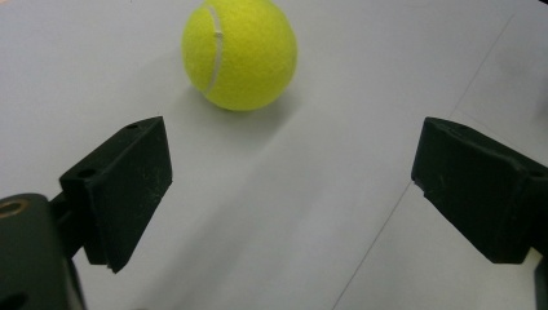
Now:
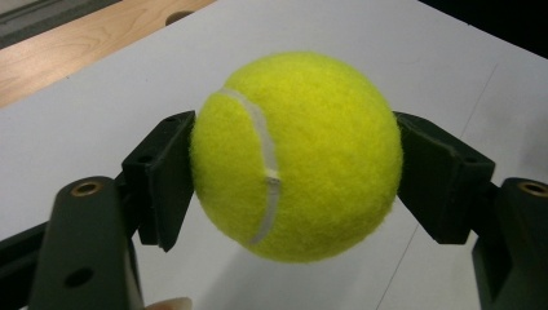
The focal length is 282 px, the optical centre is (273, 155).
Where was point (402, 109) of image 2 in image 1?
[409, 50]
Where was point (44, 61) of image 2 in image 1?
out of view
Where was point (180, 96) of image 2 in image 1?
[163, 20]
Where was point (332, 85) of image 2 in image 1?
moved
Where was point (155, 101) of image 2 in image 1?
[135, 23]
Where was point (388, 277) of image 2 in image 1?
[386, 214]
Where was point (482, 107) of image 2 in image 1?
[495, 56]
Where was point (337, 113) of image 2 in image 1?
moved
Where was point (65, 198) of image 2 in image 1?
on the gripper
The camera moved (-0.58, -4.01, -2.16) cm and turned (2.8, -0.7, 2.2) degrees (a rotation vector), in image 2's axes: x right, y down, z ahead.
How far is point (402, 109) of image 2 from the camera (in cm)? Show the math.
Same point in image 1: (409, 50)
Lens distortion: small
Corrected for the turn = (409, 50) rotated by (-2.8, 0.7, -2.2) degrees = (407, 60)
Disparity in y = 60 - 109 = -49 px
Pixels from centre = 60 - 155 = -95 px
Depth = (focal length * move down - pixels from centre * move ahead) / disparity = (282 * (-4.01) - (-95) * (-2.16)) / (-49) = (-1130.82 - 205.2) / (-49) = -1336.02 / (-49) = 27.3 cm
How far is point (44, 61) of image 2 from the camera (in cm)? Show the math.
Same point in image 1: out of view, so can't triangulate
Depth by eye ≈ 28.1 cm
